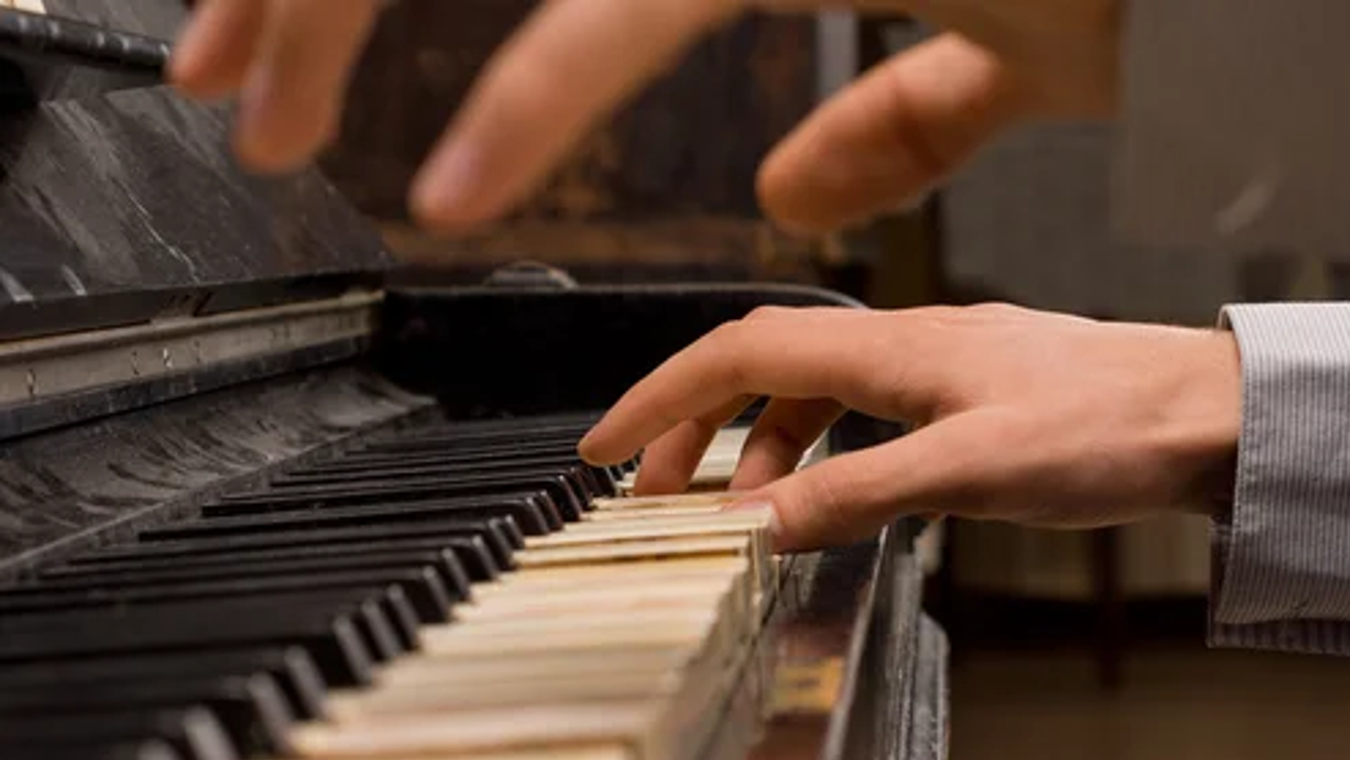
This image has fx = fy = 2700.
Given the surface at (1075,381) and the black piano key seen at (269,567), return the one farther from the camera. surface at (1075,381)
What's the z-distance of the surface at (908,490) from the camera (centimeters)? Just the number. 66
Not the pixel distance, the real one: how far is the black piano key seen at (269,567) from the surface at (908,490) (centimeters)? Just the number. 16
